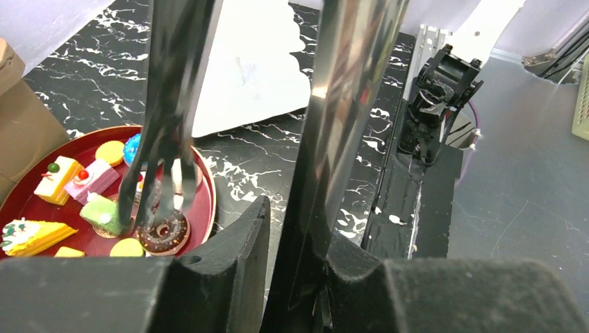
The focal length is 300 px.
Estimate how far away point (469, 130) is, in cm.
56.5
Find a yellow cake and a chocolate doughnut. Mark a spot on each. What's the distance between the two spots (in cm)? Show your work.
Yellow cake: at (50, 191), depth ≈ 42.4 cm
Chocolate doughnut: at (162, 237), depth ≈ 40.6 cm
Gap across the image ≈ 18.1 cm
Depth gap = 42.4 − 40.6 = 1.8 cm
Total distance = √(gap across the image² + depth gap²) = √(18.1² + 1.8²) = 18.2 cm
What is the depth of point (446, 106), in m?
0.50
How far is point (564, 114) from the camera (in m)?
0.61
